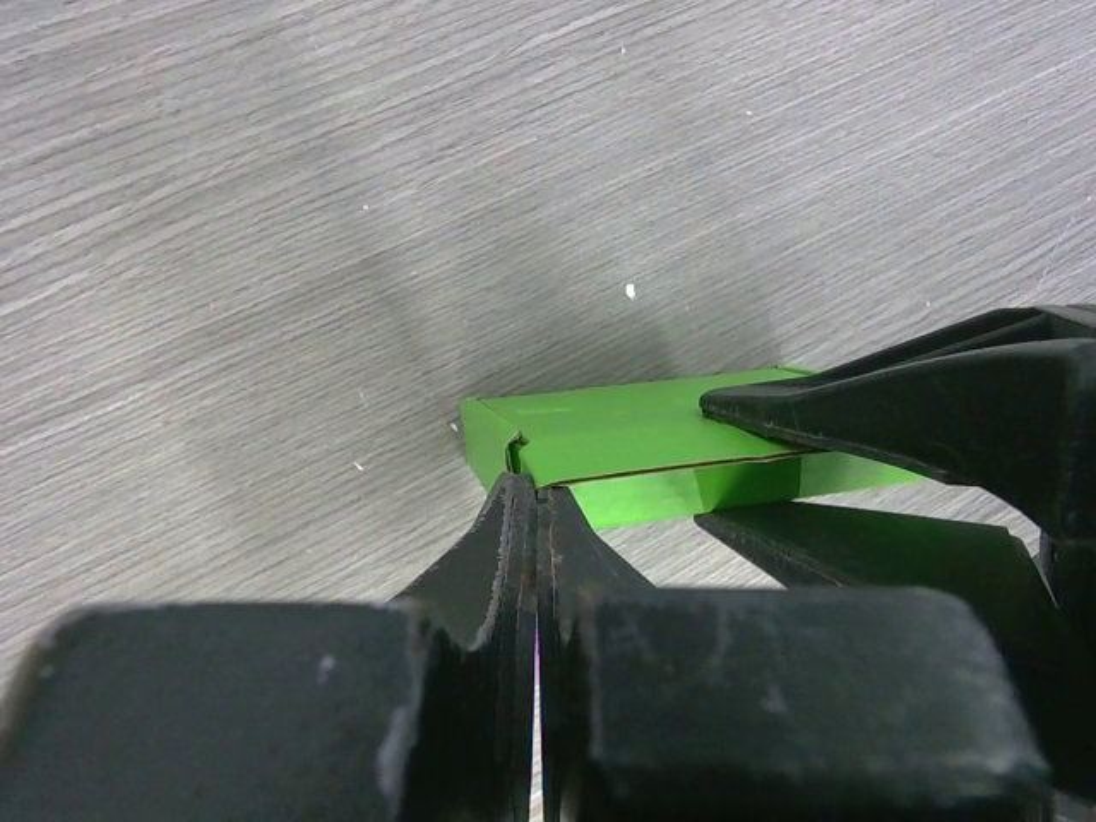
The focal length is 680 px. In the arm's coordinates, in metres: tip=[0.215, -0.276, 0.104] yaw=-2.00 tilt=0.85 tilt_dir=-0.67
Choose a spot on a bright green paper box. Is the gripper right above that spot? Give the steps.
Bright green paper box: pixel (634, 449)
Where the gripper would land: (489, 466)
Gap right in the picture ≈ 0.027 m
Gap up in the picture ≈ 0.009 m
Picture right, in the arm's axes = (cos(yaw), sin(yaw)) = (cos(-2.00), sin(-2.00)) = (-0.416, -0.909)
Picture up, in the arm's axes = (-sin(yaw), cos(yaw)) = (0.909, -0.416)
Move = gap right × picture right + gap up × picture up = 0.027 × (-0.416, -0.909) + 0.009 × (0.909, -0.416) = (-0.003, -0.028) m
Target = tip + move = (0.215, -0.276) + (-0.003, -0.028) = (0.212, -0.304) m
Distance to move = √((-0.003)² + (-0.028)²) = 0.028 m
Lined up (within 0.02 m)? 0.028 ≥ 0.02, so no
